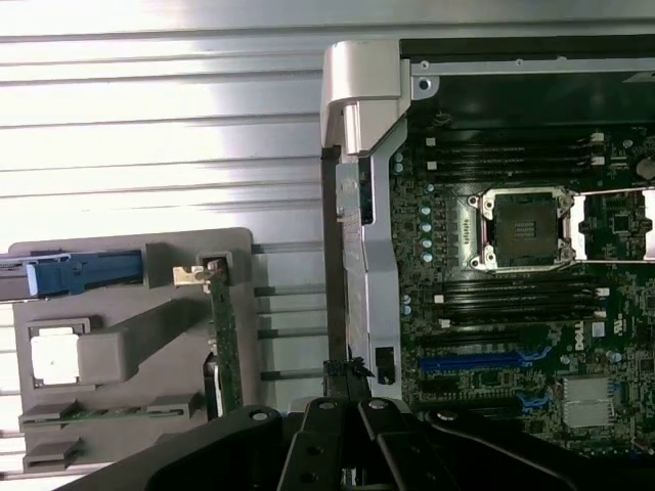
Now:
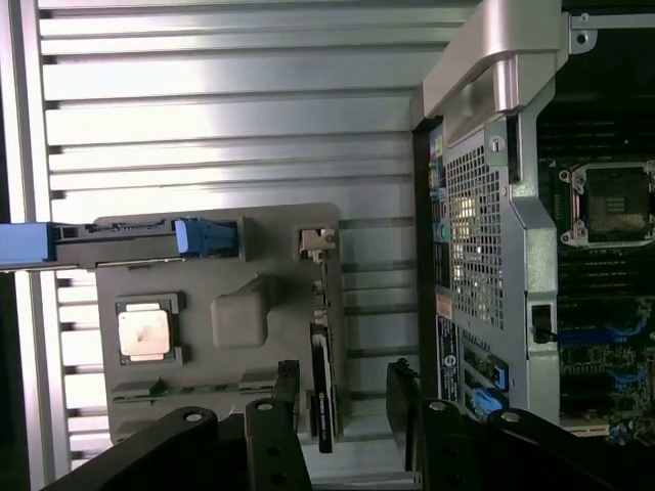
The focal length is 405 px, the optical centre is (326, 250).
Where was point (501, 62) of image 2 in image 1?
[348, 107]
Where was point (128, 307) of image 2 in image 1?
[41, 331]
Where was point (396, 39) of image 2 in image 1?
[308, 65]
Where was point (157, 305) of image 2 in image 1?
[70, 329]
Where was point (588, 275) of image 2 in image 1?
[498, 300]
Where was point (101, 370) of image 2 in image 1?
[19, 393]
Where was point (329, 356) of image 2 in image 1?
[223, 383]
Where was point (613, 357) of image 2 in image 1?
[524, 380]
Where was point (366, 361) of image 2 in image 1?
[281, 383]
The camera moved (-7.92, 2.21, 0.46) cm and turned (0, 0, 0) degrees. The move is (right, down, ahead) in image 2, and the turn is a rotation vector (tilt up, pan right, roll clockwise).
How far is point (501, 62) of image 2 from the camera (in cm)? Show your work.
Same point in image 1: (348, 107)
Lens distortion: small
With the camera's turn undone = (348, 107) rotated by (0, 0, 0) degrees = (348, 107)
Shift in x = 348 - 501 = -153 px
Pixels from centre = 348 - 326 = 22 px
Depth = (focal length · move right - pixels from centre · move ahead) / shift = (405 · (-7.92) - 22 · 0.46) / (-153) = (-3207.6 - 10.12) / (-153) = -3217.72 / (-153) = 21.0 cm
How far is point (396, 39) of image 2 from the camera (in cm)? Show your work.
Same point in image 1: (308, 65)
Lens distortion: small
With the camera's turn undone = (308, 65) rotated by (0, 0, 0) degrees = (308, 65)
Shift in x = 308 - 396 = -88 px
Pixels from centre = 308 - 326 = -18 px
Depth = (focal length · move right - pixels from centre · move ahead) / shift = (405 · (-7.92) - (-18) · 0.46) / (-88) = (-3207.6 - (-8.28)) / (-88) = -3199.32 / (-88) = 36.4 cm
